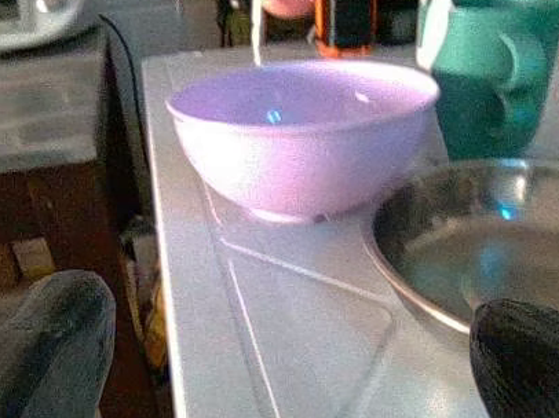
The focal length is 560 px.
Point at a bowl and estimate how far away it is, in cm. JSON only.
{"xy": [296, 139], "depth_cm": 24.6}
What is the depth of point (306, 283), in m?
0.26
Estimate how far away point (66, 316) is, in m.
0.08
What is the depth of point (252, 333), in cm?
23.0
